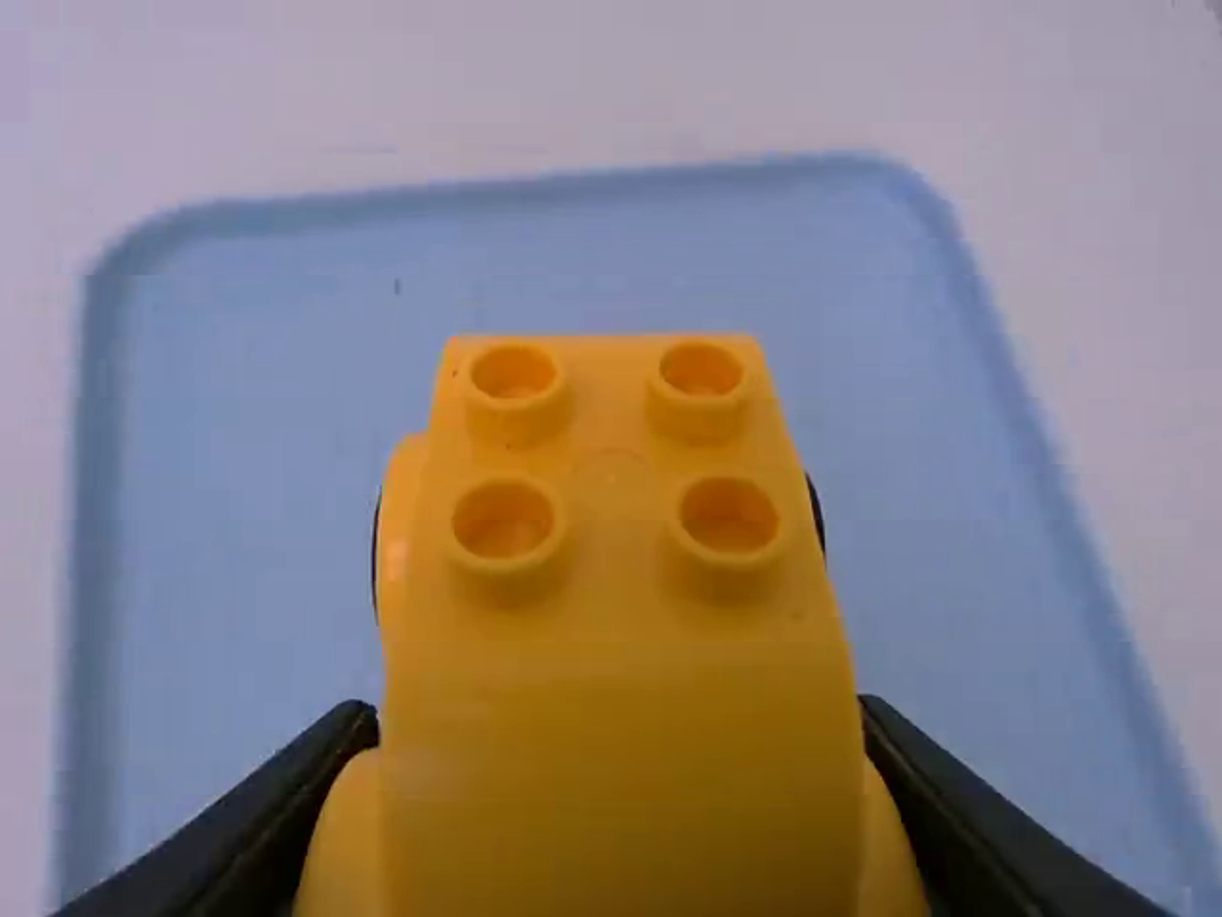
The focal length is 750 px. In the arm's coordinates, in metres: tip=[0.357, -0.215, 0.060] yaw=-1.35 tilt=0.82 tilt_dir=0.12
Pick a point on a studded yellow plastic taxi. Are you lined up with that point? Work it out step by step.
Studded yellow plastic taxi: pixel (613, 765)
Where the gripper would land if it went straight down: (618, 742)
Gap right in the image ≈ -0.004 m
Gap up in the image ≈ -0.002 m
Image right, in the arm's axes = (cos(yaw), sin(yaw)) = (cos(-1.35), sin(-1.35)) = (0.219, -0.976)
Image up, in the arm's axes = (-sin(yaw), cos(yaw)) = (0.976, 0.219)
Move = gap right * image right + gap up * image up = -0.004 * (0.219, -0.976) + (-0.002) * (0.976, 0.219) = (-0.003, 0.003) m
New position = tip + move = (0.357, -0.215) + (-0.003, 0.003) = (0.354, -0.212) m
Distance to move = sqrt((-0.003)^2 + 0.003^2) = 0.004 m
Lined up (within 0.02 m)? 0.004 < 0.02, so yes
